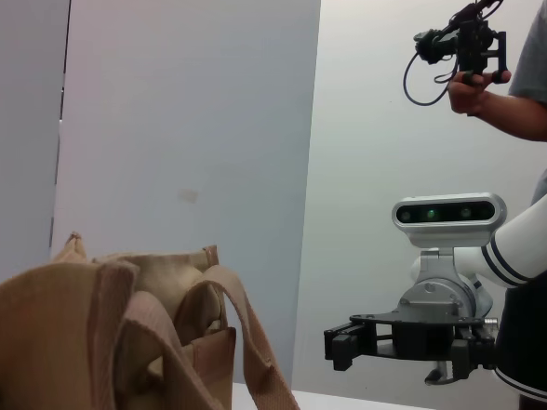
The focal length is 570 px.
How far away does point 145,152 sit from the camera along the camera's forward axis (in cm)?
92.5

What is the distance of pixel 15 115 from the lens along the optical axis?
0.832 metres

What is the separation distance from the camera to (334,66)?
8.664 feet

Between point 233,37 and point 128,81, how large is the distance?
191mm

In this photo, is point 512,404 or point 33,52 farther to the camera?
point 512,404

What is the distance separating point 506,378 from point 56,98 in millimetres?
1053

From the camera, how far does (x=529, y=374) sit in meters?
1.183

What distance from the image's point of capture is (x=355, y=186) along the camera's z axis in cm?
254.4

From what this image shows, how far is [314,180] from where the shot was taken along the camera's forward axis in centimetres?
269.5

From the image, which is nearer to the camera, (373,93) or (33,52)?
(33,52)

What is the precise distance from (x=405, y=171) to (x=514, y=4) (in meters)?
0.794

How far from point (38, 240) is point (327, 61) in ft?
6.669

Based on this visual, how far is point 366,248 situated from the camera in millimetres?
2488

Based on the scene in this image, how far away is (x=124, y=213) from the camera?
0.916m

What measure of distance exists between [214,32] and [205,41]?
23 mm

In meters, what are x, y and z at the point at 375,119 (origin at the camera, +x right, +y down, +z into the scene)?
(0.448, -0.377, 2.498)

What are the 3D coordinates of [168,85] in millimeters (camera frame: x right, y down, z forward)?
(-172, -197, 934)

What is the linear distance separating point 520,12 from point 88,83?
6.559 ft

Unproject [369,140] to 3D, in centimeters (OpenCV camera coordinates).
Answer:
(42.6, -28.5, 251.1)

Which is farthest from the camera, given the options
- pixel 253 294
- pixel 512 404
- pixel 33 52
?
pixel 512 404

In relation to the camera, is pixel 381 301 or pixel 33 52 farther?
pixel 381 301

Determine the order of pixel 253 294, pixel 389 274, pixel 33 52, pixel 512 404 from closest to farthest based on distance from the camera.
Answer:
pixel 33 52
pixel 253 294
pixel 389 274
pixel 512 404

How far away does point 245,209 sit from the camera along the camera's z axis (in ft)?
3.171
